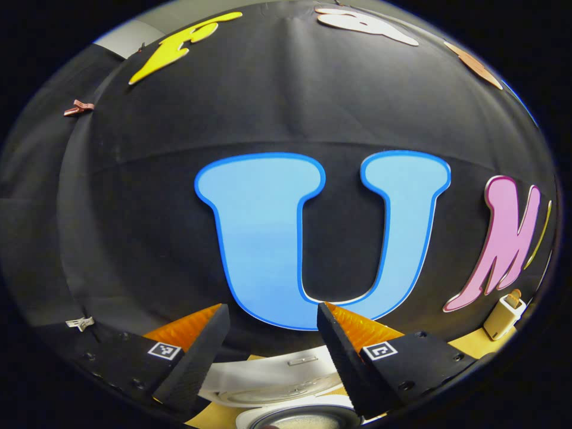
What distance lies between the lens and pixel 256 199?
0.23 metres

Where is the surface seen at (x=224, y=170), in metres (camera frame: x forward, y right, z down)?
(0.225, -0.076, -0.064)

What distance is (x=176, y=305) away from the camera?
1.018 ft

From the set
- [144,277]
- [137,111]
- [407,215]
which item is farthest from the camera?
[144,277]

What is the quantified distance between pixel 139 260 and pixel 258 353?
0.35 meters

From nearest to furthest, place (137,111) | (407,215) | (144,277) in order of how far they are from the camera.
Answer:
1. (407,215)
2. (137,111)
3. (144,277)

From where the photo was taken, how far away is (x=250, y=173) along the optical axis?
0.22 metres

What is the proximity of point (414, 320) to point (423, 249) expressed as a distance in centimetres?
18.1

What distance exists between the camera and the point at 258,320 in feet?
0.91

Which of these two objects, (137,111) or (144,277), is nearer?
(137,111)

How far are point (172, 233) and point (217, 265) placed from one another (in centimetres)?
9.5

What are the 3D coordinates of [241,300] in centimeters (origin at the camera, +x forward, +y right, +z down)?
(26.0, -6.7, 14.9)

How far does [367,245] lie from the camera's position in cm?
22.2

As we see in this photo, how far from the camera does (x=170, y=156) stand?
9.38 inches

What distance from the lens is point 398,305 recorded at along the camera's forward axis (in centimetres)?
23.1

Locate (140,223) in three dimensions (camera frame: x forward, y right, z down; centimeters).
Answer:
(27.6, -26.5, 1.7)

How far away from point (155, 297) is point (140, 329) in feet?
0.59

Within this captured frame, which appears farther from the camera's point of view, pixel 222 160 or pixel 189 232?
pixel 189 232

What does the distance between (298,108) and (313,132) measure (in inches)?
1.67

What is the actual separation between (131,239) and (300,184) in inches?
13.85

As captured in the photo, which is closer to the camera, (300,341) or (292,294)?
(292,294)

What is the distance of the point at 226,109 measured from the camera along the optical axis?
0.700ft

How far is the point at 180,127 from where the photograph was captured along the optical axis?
22.7 cm
